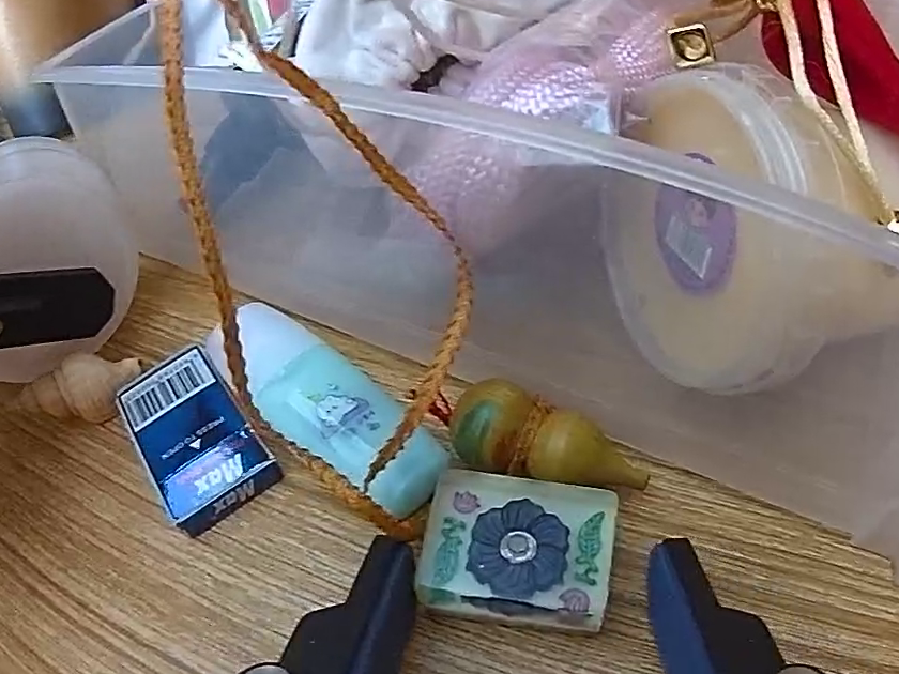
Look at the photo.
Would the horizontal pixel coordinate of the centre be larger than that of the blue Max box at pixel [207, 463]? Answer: Yes.
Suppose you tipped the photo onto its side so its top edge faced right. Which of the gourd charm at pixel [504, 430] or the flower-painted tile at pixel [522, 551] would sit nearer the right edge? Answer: The gourd charm.
